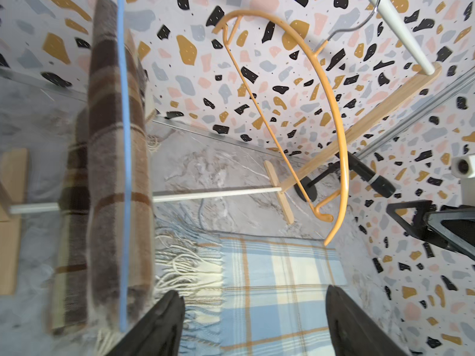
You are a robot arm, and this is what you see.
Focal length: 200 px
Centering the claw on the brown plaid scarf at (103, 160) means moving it 14 centimetres left and 2 centimetres up.
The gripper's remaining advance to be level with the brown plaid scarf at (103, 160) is 11 centimetres.
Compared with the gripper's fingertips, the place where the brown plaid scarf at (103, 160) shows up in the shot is higher.
